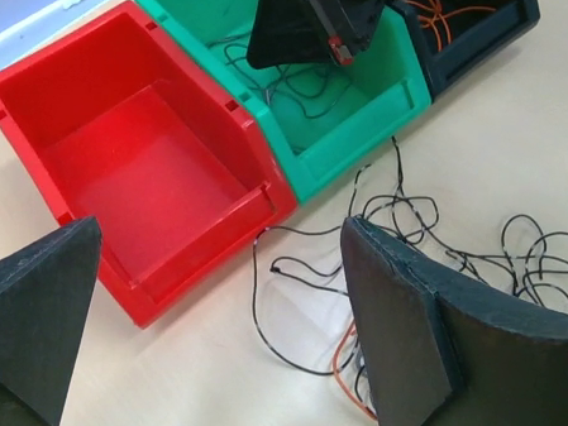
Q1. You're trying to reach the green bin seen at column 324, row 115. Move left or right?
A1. Right

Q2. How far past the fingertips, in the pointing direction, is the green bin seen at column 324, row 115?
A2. ~18.4 cm

